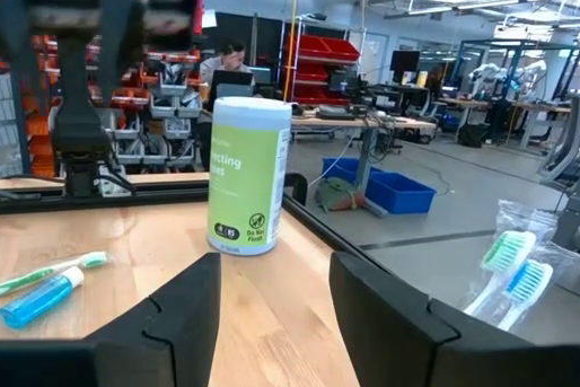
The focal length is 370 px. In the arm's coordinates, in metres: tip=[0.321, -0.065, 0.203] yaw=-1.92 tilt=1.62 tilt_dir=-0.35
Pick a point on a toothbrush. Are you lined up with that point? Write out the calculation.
Toothbrush: pixel (91, 260)
Where the gripper would land, going straight down: below the image
Error right in the image ~ -0.190 m
Error up in the image ~ 0.323 m
Image right, in the arm's axes = (cos(yaw), sin(yaw)) = (cos(-1.92), sin(-1.92)) = (-0.342, -0.940)
Image up, in the arm's axes = (-sin(yaw), cos(yaw)) = (0.940, -0.342)
Move = error right * image right + error up * image up = -0.190 * (-0.342, -0.940) + 0.323 * (0.940, -0.342) = (0.369, 0.068) m
Target = tip + move = (0.321, -0.065) + (0.369, 0.068) = (0.690, 0.003) m
Distance to move = sqrt(0.369**2 + 0.068**2) = 0.375 m
Lined up (within 0.02 m)? 0.375 >= 0.02, so no
